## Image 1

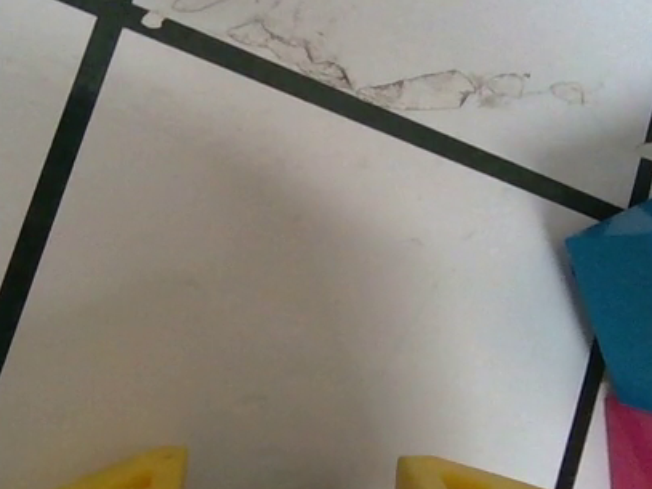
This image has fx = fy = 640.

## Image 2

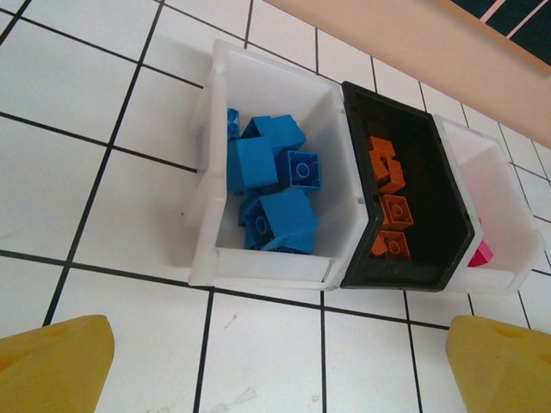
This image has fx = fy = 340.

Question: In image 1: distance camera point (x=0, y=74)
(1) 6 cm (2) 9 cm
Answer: (2)

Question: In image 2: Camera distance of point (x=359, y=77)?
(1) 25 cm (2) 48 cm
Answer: (2)

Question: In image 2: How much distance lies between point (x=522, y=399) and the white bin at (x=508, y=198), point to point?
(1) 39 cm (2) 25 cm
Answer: (1)

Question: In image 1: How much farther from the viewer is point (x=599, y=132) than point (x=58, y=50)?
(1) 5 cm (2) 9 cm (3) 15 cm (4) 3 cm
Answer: (4)

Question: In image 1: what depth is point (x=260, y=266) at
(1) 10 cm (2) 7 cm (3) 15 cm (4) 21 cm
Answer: (1)

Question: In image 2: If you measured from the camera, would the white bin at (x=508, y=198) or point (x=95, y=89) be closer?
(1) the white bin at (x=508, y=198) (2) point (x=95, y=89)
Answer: (2)

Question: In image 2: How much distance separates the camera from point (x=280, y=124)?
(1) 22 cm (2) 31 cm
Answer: (2)

